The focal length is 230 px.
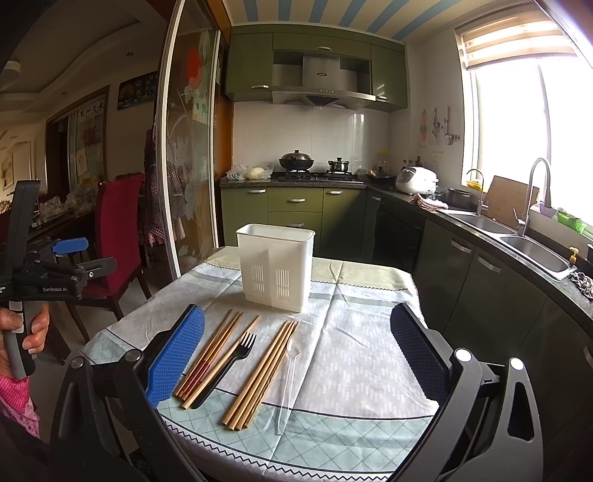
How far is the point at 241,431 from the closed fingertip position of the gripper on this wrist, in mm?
226

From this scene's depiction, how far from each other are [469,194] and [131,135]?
3427mm

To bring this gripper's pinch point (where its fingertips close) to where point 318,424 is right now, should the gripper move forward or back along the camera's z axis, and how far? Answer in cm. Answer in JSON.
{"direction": "forward", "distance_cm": 9.7}

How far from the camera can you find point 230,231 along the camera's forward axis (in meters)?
1.997

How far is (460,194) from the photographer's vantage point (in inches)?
48.26

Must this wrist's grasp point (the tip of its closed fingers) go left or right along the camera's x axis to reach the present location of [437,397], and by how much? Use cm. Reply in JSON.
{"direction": "right", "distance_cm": 5.4}

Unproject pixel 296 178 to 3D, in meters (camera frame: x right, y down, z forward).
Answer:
(0.019, -0.588, 1.985)

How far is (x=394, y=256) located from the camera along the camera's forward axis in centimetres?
144.8

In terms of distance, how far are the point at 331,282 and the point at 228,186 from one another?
5.039 feet

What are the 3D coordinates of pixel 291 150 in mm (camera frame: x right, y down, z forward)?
(-28, -990, 2259)

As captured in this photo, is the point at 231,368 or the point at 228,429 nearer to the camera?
the point at 228,429

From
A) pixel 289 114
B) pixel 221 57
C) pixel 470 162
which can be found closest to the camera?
pixel 470 162

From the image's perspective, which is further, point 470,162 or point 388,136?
point 388,136

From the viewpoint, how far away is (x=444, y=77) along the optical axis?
47.62 inches

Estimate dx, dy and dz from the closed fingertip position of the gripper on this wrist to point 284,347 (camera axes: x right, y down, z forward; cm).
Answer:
(-1.9, 13.7, 23.2)

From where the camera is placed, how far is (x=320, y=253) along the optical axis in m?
2.132

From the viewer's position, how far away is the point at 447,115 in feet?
4.364

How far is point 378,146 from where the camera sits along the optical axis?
2290 millimetres

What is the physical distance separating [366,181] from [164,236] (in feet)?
5.840

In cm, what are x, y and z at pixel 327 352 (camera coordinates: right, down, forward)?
(5.5, 17.9, 35.1)

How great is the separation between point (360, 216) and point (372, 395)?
186.2 cm

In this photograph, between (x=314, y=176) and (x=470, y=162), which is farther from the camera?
(x=314, y=176)

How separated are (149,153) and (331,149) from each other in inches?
71.03

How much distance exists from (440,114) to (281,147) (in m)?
1.617

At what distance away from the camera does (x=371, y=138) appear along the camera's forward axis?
2.252 meters

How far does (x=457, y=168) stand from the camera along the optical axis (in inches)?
53.58

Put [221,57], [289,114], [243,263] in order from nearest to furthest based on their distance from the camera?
[243,263]
[221,57]
[289,114]
